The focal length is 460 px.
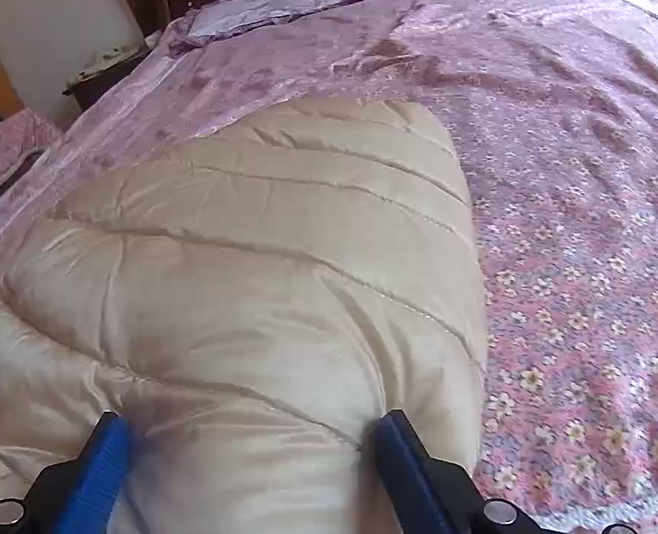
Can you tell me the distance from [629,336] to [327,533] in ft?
0.571

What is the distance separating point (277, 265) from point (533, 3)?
3.378 feet

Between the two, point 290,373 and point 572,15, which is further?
point 572,15

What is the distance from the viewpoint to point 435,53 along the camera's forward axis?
1.898 feet

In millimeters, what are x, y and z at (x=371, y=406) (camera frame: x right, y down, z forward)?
(11, 35, 114)

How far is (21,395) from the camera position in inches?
4.69

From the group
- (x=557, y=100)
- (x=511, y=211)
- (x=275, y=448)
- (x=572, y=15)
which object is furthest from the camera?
(x=572, y=15)

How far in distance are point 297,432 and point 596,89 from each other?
18.69 inches

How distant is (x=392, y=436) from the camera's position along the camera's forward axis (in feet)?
0.328

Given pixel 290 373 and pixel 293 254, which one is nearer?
pixel 290 373

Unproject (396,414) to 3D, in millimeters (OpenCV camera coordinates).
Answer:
(17, 35, 107)

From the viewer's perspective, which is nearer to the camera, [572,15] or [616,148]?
[616,148]

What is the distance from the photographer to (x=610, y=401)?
0.520 feet

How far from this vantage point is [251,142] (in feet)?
0.629

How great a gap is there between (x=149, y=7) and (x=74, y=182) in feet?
5.075

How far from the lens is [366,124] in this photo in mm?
199

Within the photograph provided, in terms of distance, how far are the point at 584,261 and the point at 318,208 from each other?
0.166 m

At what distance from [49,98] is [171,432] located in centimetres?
259.8

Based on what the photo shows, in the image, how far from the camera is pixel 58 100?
79.78 inches

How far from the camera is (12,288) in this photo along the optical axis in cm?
14.7

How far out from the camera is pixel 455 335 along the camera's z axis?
0.136 meters

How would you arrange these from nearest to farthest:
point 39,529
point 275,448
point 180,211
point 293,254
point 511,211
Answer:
point 39,529 → point 275,448 → point 293,254 → point 180,211 → point 511,211

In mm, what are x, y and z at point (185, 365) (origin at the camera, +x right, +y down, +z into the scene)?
(-37, 25, 113)
